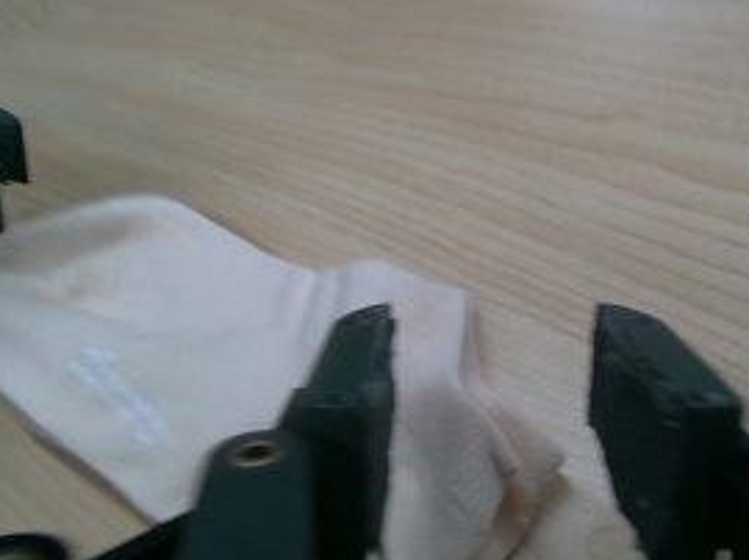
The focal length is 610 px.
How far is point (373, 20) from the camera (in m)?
0.284
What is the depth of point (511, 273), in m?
0.178
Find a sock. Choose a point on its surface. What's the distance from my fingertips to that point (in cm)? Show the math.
Where the fingertips would meet: at (493, 356), depth ≈ 11.2 cm
Sock: at (145, 328), depth ≈ 19.1 cm
Forward = object depth - fingertip depth = 19.1 - 11.2 = 7.9 cm
Right of the fingertips ≈ -10.4 cm
Down from the fingertips ≈ -0.4 cm
Straight-line distance = √(forward² + right² + down²) = √(7.9² + (-10.4)² + (-0.4)²) = 13.1 cm
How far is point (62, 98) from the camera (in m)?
0.313
